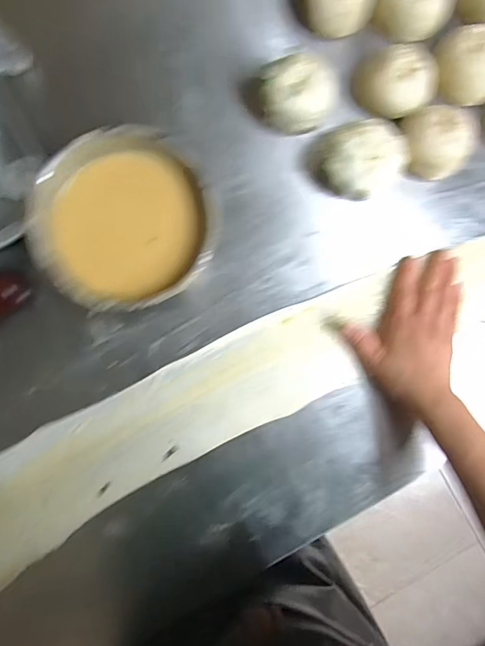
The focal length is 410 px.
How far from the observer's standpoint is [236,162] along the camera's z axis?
46.3 centimetres

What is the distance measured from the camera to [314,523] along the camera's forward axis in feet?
1.456

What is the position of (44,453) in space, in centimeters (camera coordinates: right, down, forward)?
(-20.9, 13.8, 43.4)

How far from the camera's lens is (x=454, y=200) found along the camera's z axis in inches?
18.62

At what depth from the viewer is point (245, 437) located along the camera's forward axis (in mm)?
442

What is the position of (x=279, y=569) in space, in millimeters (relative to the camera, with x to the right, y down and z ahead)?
(46, 304, 506)

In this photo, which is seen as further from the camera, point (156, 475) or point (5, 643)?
point (5, 643)

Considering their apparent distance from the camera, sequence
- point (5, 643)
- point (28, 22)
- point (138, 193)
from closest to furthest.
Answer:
point (138, 193)
point (28, 22)
point (5, 643)

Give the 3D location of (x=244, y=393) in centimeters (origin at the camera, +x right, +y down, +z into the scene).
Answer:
(0.2, 7.7, 44.7)

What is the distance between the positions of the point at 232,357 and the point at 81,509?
0.225 meters

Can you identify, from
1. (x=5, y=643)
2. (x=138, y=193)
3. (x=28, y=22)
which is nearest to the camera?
(x=138, y=193)

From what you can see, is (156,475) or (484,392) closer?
(156,475)

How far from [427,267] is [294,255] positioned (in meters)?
0.148

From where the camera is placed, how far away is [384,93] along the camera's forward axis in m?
0.444

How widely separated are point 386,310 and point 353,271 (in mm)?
55

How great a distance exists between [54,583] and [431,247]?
2.111 ft

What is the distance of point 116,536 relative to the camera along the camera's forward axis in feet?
1.418

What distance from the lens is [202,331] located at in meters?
0.451

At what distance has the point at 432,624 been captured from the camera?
50.51 inches

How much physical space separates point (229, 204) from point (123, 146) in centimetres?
12.6

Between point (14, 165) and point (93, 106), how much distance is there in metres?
0.165

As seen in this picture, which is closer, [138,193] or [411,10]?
[138,193]

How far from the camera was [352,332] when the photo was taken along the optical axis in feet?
1.451
